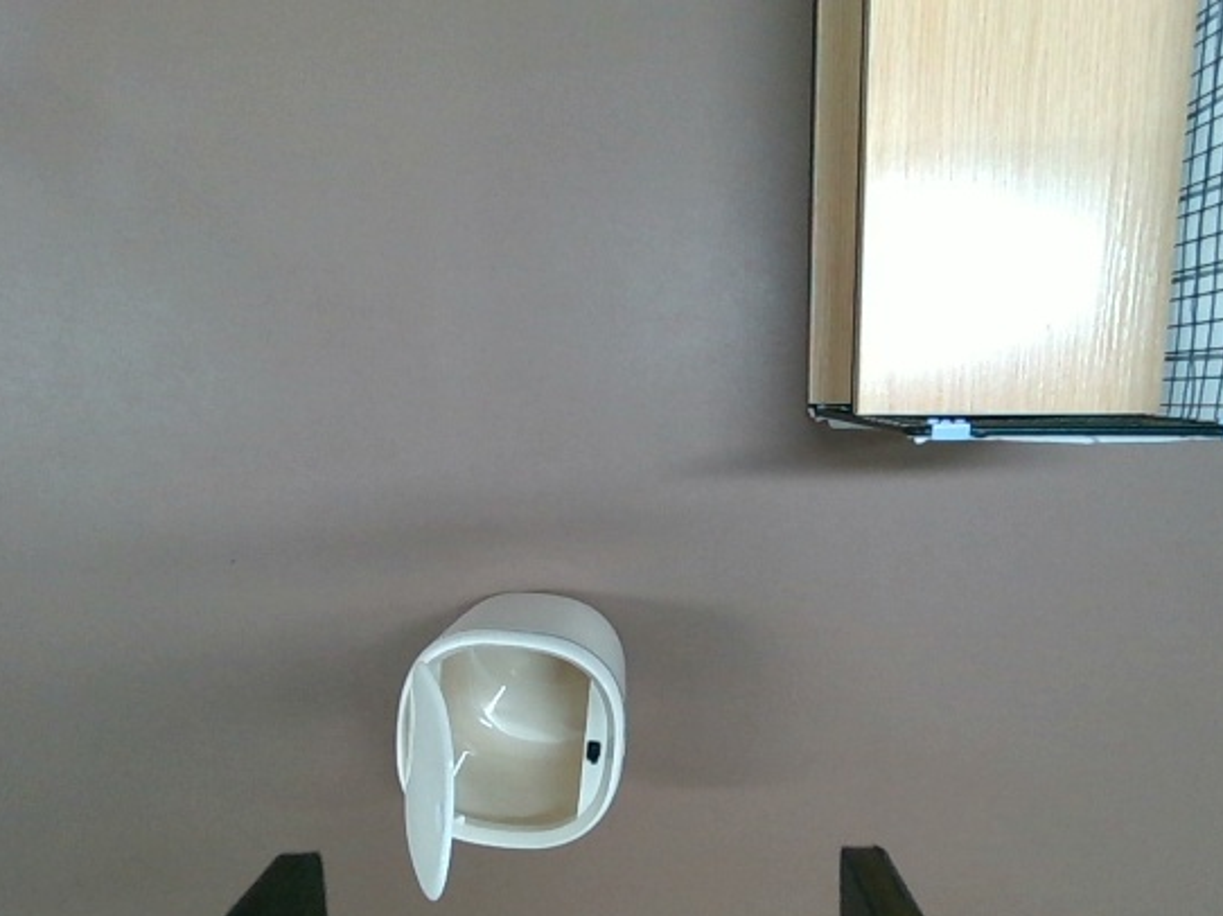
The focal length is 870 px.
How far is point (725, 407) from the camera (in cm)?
59.5
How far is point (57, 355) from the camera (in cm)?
59.8
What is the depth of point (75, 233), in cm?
58.3
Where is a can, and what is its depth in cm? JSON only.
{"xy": [520, 745], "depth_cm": 57.4}
